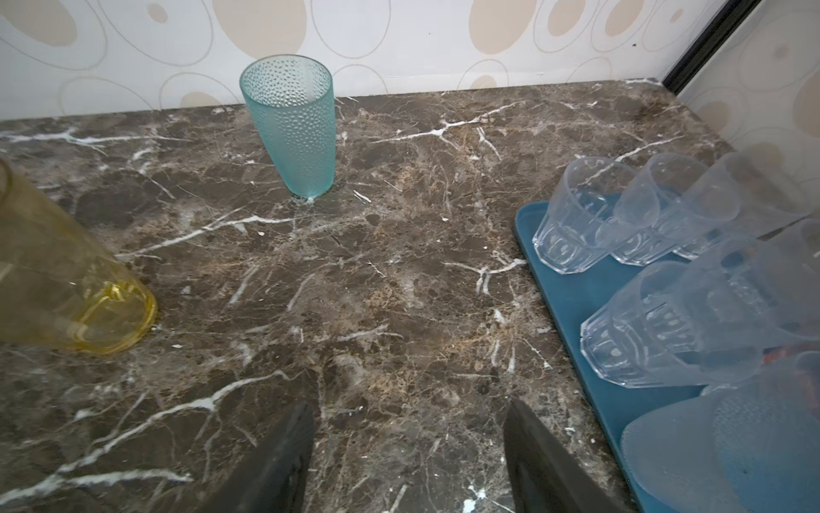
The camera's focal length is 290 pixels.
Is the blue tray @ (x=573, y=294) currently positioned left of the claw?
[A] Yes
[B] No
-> [B] No
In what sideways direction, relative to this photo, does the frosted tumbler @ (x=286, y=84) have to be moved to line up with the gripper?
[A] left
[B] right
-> [B] right
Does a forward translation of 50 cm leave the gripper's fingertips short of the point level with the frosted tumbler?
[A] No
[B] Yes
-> [A] No
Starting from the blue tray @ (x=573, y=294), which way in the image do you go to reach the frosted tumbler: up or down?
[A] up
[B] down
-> [A] up
